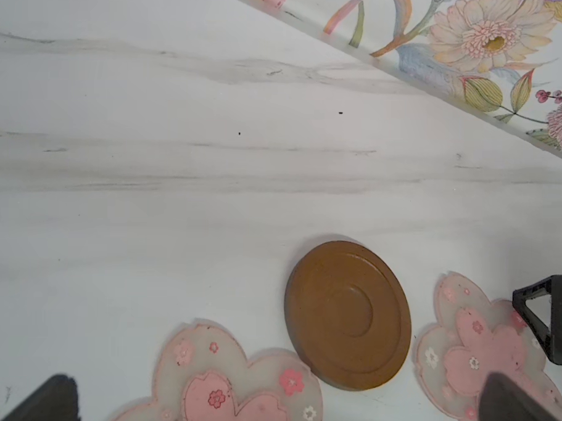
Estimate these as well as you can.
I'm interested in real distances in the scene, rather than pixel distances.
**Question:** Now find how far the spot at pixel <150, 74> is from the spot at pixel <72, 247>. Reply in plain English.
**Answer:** They're about 17.0 centimeters apart.

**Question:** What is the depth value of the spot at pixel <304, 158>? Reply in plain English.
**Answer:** About 40.6 centimeters.

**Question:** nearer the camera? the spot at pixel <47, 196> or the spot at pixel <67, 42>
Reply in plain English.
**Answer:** The spot at pixel <47, 196> is nearer the lens.

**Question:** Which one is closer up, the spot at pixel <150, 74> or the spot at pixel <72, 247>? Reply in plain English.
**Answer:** The spot at pixel <72, 247> is closer.

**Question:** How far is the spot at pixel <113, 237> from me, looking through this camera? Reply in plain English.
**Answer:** 31.3 centimeters, roughly.

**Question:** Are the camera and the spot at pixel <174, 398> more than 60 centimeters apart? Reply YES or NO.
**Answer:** NO.

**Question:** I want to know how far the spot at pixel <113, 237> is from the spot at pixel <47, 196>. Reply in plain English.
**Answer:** 5.6 centimeters or so.

